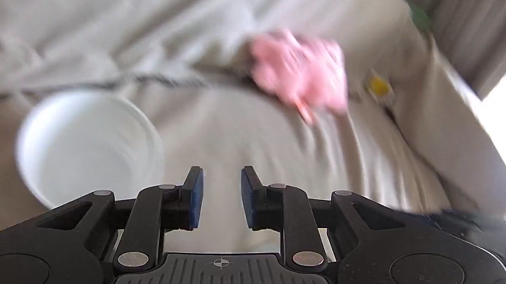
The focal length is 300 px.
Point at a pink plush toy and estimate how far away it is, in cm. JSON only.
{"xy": [302, 74], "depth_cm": 54.2}
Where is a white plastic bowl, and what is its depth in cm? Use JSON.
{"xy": [88, 145], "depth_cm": 34.5}
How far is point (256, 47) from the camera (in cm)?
54.0
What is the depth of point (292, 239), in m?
0.069
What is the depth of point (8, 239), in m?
0.057
